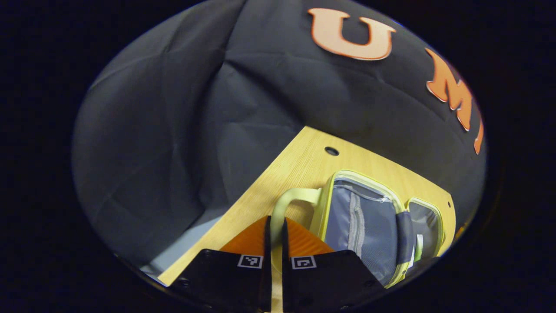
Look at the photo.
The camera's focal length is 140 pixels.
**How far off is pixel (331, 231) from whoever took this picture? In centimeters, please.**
Close to 17.5cm.

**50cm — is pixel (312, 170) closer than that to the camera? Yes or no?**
yes

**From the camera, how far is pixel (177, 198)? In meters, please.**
Roughly 0.461m from the viewpoint.

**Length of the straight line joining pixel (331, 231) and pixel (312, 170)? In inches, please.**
Straight line: 8.2in.

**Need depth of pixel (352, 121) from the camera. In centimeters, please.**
The camera is 47.5cm from pixel (352, 121).

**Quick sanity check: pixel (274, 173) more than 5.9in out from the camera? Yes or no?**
yes

